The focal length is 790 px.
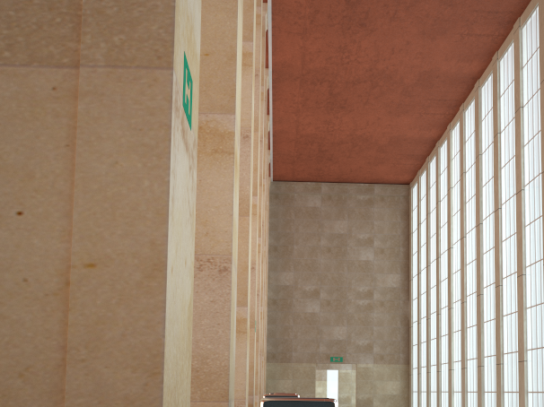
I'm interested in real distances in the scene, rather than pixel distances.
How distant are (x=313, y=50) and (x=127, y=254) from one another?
34.2 meters

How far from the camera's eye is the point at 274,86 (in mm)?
42329

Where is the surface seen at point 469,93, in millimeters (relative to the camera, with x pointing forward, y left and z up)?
(42390, -10432, 5746)

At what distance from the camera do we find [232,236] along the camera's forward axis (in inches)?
448

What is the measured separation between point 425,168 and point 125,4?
166ft

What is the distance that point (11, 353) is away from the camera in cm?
453

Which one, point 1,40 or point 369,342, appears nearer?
point 1,40

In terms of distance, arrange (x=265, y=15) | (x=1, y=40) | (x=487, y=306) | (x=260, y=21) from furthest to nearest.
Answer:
(x=487, y=306)
(x=265, y=15)
(x=260, y=21)
(x=1, y=40)

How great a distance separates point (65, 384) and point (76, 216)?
97 cm

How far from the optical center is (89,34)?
16.2 ft

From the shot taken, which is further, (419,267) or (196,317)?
(419,267)

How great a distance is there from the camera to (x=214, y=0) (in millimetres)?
12194

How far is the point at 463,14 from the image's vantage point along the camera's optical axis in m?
34.0

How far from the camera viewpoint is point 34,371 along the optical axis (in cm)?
451

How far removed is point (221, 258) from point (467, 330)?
31984mm

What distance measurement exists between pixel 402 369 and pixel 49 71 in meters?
55.0

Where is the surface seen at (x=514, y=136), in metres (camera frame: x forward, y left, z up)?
(34.18, -10.41, 2.86)

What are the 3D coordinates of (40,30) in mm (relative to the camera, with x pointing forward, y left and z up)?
(4980, 1364, 1013)

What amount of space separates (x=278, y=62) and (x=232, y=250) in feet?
94.8

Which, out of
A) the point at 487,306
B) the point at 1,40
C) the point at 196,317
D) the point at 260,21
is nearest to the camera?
the point at 1,40

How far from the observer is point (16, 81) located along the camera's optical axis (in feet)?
16.1

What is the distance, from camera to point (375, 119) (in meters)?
46.7

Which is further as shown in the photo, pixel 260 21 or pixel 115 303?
pixel 260 21
